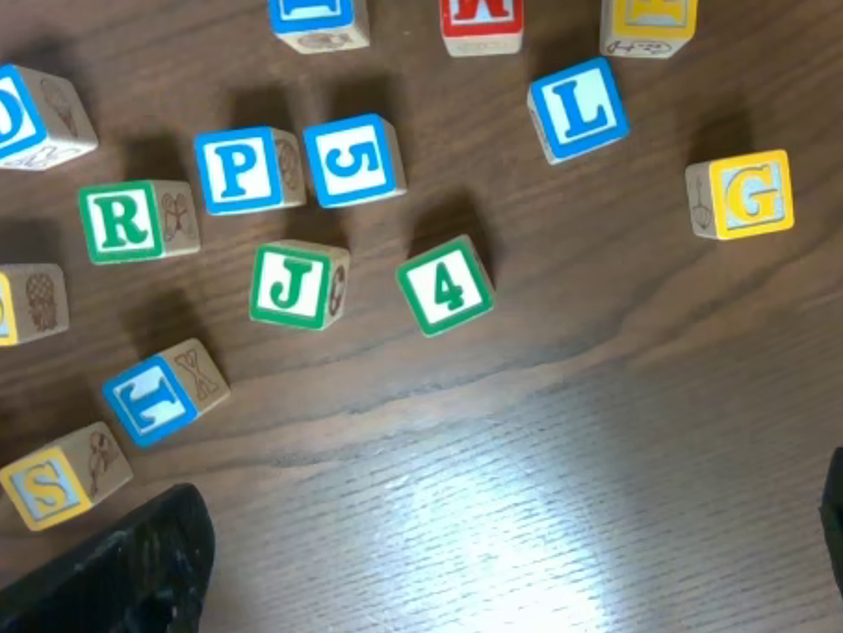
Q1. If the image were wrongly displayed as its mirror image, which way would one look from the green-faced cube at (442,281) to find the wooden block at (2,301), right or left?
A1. right

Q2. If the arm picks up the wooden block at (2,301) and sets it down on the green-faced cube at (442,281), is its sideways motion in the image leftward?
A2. no

